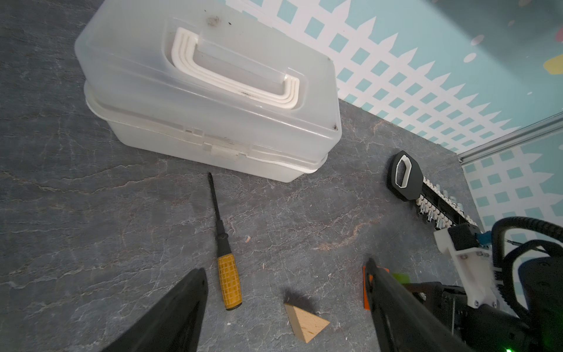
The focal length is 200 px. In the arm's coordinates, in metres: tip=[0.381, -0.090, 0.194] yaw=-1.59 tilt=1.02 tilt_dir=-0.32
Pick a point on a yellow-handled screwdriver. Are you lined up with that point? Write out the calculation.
Yellow-handled screwdriver: at (228, 283)
Spot straight below the gripper: (222, 281)
Gap right in the picture ≈ 0.007 m
Gap up in the picture ≈ -0.002 m
Picture right, in the arm's axes = (cos(yaw), sin(yaw)) = (cos(-1.59), sin(-1.59)) = (-0.019, -1.000)
Picture up, in the arm's axes = (-sin(yaw), cos(yaw)) = (1.000, -0.019)
Move = gap right · picture right + gap up · picture up = 0.007 · (-0.019, -1.000) + (-0.002) · (1.000, -0.019) = (-0.002, -0.007) m
New position = tip + move = (0.381, -0.090) + (-0.002, -0.007) = (0.379, -0.097) m
Length of the move = √((-0.002)² + (-0.007)²) = 0.007 m
Lined up (within 0.02 m)? 0.007 < 0.02, so yes
